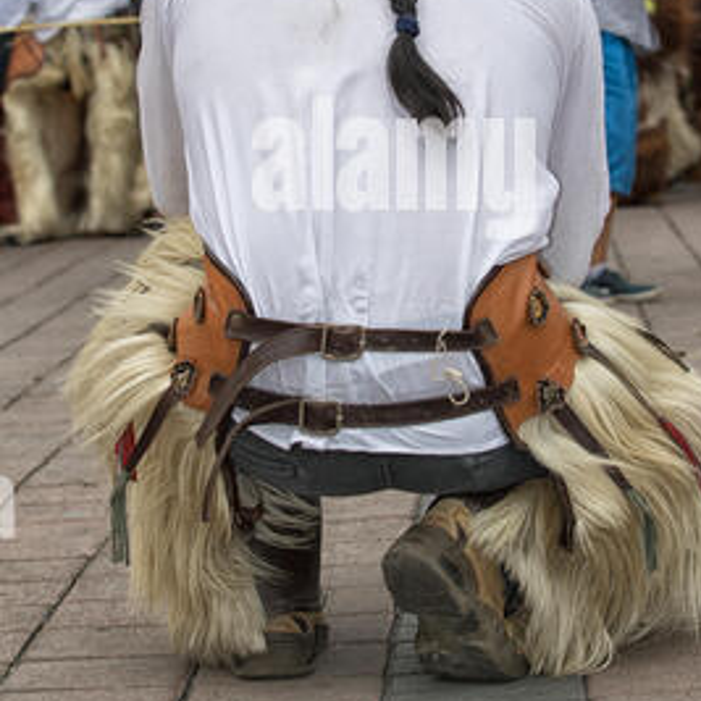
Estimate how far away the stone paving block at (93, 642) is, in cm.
427.7
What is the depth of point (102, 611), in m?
4.457
